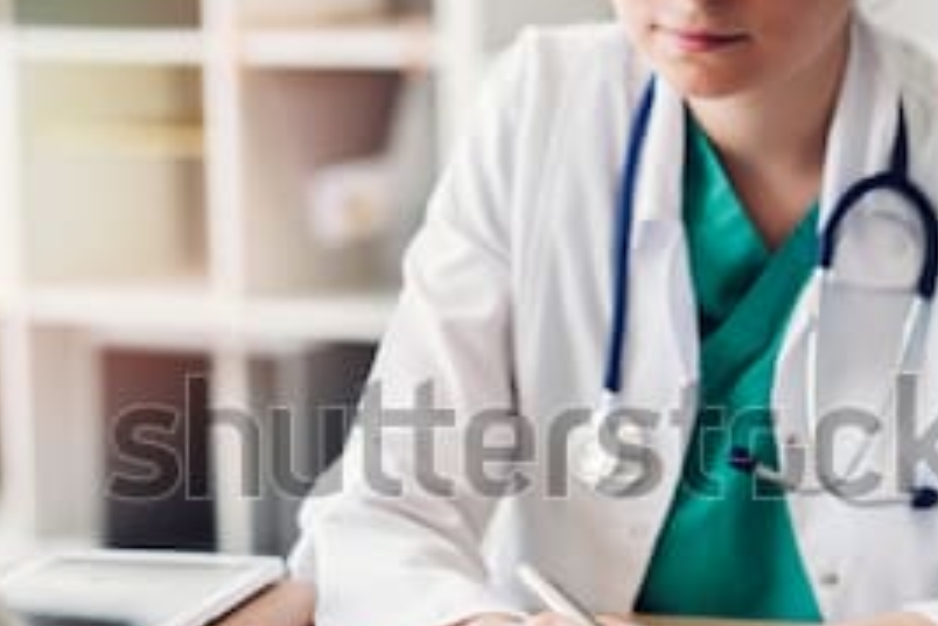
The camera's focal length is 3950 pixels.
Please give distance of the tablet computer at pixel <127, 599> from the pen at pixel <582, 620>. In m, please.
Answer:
around 0.34 m
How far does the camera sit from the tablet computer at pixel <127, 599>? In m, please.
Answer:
around 2.40 m
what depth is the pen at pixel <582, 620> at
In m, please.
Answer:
around 2.19 m
